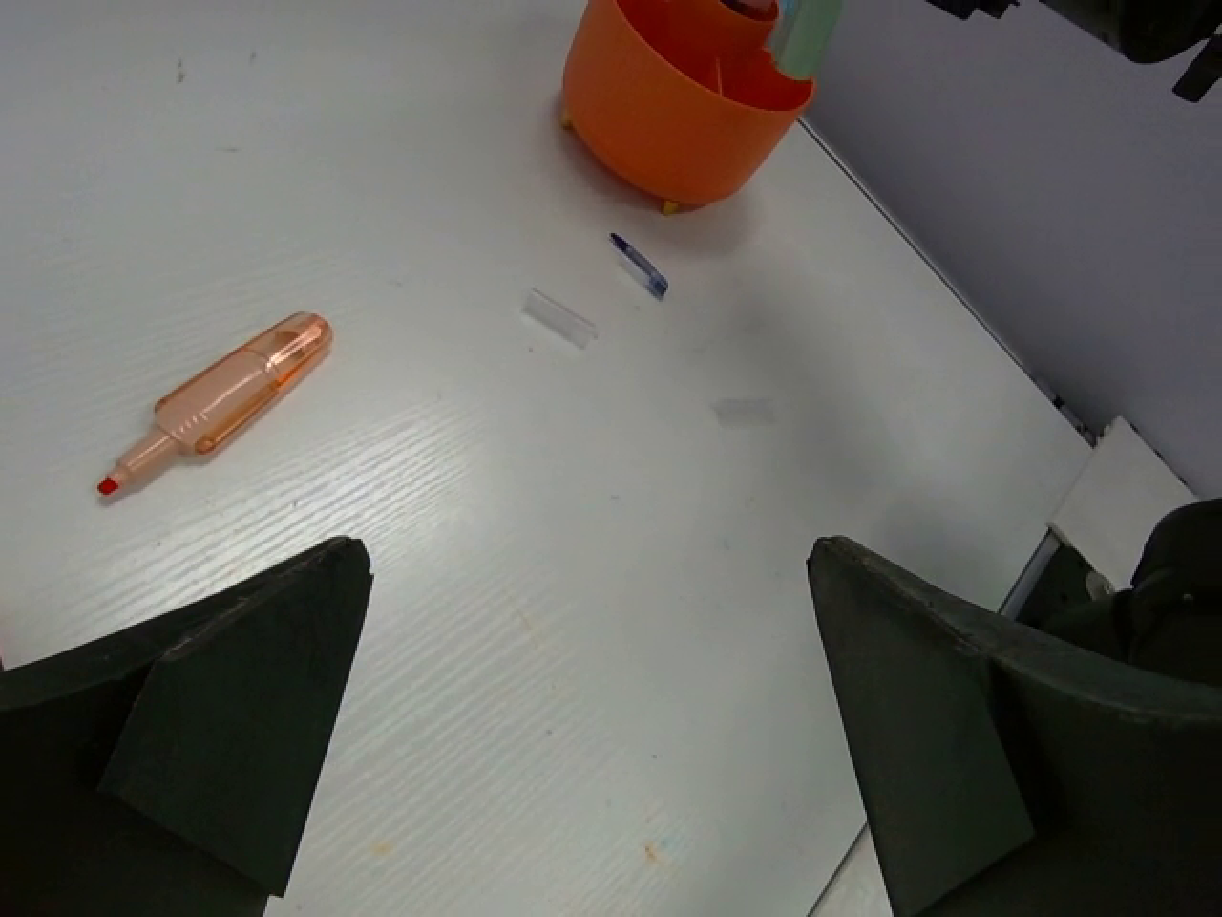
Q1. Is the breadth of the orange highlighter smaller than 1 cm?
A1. No.

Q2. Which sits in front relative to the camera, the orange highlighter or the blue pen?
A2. The orange highlighter.

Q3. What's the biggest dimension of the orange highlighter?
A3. 11.4 cm.

